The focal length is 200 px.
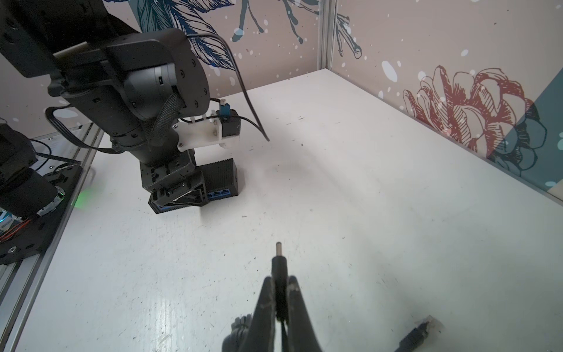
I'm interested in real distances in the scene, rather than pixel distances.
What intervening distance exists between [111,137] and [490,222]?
483 millimetres

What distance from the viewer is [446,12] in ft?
1.229

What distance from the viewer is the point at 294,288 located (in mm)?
82

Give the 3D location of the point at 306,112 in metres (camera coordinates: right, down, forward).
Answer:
(0.067, -0.146, 0.509)

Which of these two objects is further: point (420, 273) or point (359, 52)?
point (359, 52)

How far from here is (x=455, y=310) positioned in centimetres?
21.0

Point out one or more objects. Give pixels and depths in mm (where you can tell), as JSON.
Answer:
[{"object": "clear-tipped network connector", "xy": [422, 331]}, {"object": "plug", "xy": [279, 264], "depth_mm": 98}]

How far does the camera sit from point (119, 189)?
15.02 inches

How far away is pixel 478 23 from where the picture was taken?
1.109 ft

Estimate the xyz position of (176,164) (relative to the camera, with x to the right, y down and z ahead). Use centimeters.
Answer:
(-13.7, -1.0, 26.1)

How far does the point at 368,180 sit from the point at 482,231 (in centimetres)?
15.4

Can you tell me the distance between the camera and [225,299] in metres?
0.238

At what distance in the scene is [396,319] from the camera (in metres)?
0.209

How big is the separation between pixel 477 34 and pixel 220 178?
1.648ft

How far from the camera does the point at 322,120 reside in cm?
47.7

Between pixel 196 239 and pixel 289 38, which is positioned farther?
pixel 289 38

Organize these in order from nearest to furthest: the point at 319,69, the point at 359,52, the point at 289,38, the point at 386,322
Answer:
1. the point at 386,322
2. the point at 359,52
3. the point at 289,38
4. the point at 319,69

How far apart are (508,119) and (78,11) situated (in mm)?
585
